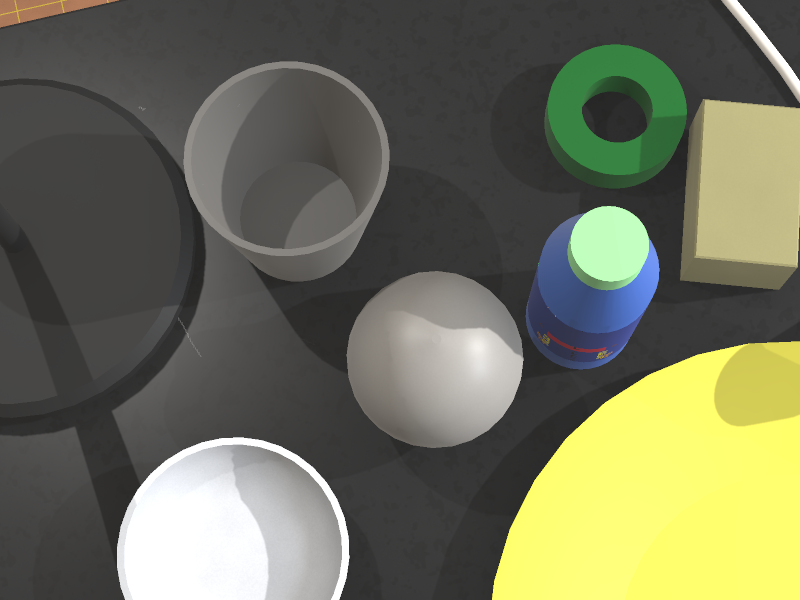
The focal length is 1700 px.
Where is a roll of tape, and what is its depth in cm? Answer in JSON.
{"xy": [631, 81], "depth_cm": 77.2}
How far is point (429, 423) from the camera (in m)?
0.691
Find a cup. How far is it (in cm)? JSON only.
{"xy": [288, 166], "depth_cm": 77.5}
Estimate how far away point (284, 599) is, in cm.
72.5
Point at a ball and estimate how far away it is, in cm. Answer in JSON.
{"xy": [434, 359], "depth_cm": 68.1}
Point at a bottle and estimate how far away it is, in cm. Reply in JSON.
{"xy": [591, 287], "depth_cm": 66.1}
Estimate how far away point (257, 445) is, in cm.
71.9
